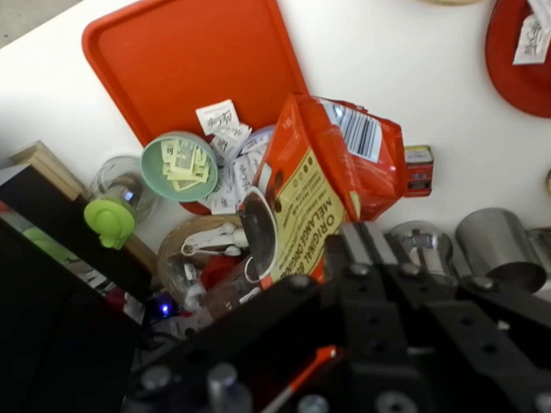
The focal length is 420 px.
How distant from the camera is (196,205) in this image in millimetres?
744

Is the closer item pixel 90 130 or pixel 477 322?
pixel 477 322

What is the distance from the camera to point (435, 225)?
739 mm

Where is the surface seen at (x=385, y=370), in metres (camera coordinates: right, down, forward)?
(0.021, 0.031, 0.080)

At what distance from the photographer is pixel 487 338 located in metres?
0.092

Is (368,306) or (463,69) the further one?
(463,69)

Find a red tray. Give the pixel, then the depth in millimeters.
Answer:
[187,57], 598 millimeters

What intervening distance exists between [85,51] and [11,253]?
0.963 feet

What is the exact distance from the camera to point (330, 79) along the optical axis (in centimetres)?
59.6

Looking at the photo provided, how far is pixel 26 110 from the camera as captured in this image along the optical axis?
670mm

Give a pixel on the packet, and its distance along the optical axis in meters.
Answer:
[313,184], 0.191 meters

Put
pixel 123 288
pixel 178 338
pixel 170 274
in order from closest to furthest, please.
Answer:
pixel 123 288 → pixel 170 274 → pixel 178 338

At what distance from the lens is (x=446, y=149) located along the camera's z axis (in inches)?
25.53

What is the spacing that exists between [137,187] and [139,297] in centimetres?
20.7

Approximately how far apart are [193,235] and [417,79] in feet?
1.515

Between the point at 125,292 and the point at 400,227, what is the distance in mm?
493

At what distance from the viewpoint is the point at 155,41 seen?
58.7 cm

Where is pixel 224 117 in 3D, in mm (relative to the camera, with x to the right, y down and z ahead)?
(-78, -136, 640)

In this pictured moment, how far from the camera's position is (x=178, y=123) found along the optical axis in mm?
662
